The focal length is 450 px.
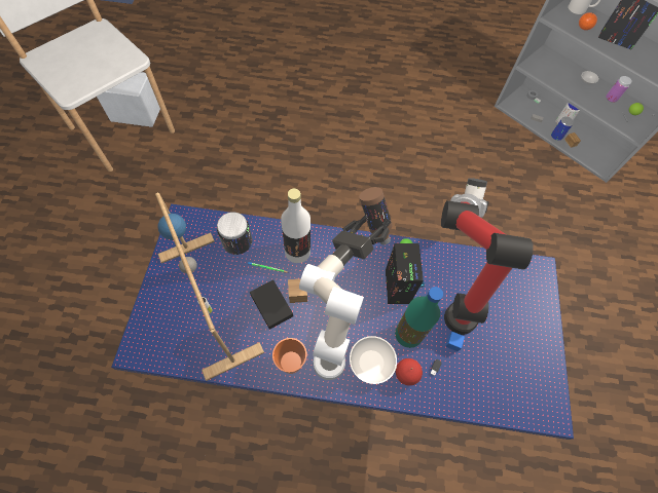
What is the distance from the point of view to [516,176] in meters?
2.368

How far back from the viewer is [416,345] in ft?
3.907

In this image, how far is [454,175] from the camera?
2357mm

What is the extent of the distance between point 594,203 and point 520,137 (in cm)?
52.8

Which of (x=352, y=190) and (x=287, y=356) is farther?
(x=352, y=190)

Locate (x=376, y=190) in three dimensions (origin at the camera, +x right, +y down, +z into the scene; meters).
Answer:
(0.121, -0.141, 1.129)

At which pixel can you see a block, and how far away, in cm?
(295, 293), 120.6 cm

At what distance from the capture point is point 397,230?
219.0 cm

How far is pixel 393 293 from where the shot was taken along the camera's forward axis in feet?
3.874

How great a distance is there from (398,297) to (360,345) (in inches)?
6.50

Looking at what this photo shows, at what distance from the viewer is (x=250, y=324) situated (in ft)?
3.981

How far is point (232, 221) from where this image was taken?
1.238 metres

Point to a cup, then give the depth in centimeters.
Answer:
(289, 355), 117.3 centimeters

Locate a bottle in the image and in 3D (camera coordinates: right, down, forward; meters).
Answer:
(375, 210), at (0.117, -0.091, 1.119)

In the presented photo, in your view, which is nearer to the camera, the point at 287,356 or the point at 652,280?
the point at 287,356

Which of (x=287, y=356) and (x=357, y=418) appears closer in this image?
(x=287, y=356)

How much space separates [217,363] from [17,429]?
115.1 centimetres

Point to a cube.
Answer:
(454, 341)

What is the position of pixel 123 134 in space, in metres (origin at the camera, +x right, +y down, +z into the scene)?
(-1.104, -0.606, 2.411)

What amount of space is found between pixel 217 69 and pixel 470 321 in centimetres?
219.6

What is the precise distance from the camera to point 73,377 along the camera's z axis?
182.1 cm
